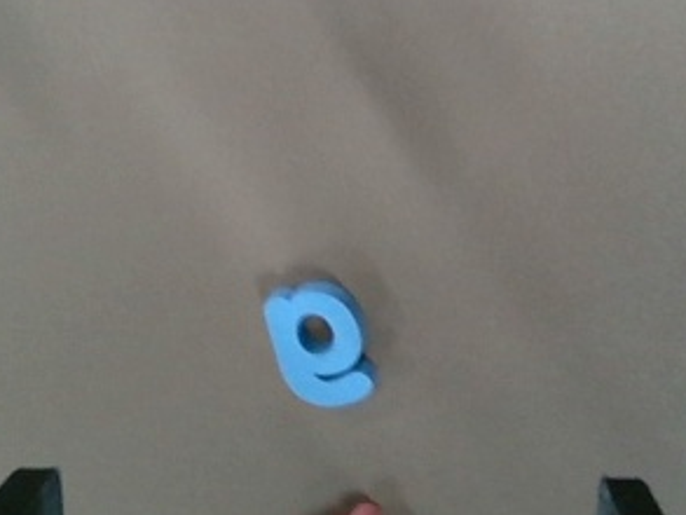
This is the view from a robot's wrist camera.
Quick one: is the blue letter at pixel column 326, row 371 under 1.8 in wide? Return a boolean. true
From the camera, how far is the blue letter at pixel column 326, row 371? 23.7 cm
